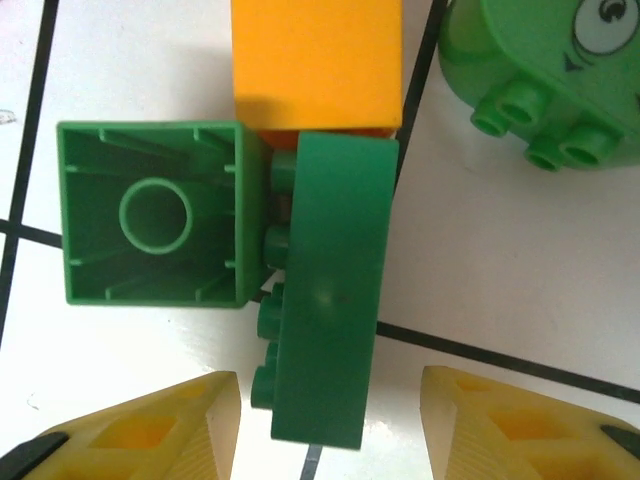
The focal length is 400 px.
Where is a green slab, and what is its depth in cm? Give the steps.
Location: (325, 290)
Endpoints: (304, 442), (344, 136)
Size in the image = √((344 − 304)² + (442 − 136)²) = 309 px
True size ≈ 6.2 cm
Distance = focal length × true size / size in the image = 400 × 6.2 / 309 = 8.0 cm
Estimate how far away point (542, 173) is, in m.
0.103
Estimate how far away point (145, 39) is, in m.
0.104
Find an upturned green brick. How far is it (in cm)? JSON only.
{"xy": [155, 225], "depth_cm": 7.4}
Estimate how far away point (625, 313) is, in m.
0.106
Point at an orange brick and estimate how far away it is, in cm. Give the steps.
Location: (318, 60)
Endpoints: (233, 75), (402, 75)
Size in the image = 402 − 233 = 169 px
True size ≈ 3.1 cm
Distance = focal length × true size / size in the image = 400 × 3.1 / 169 = 7.3 cm
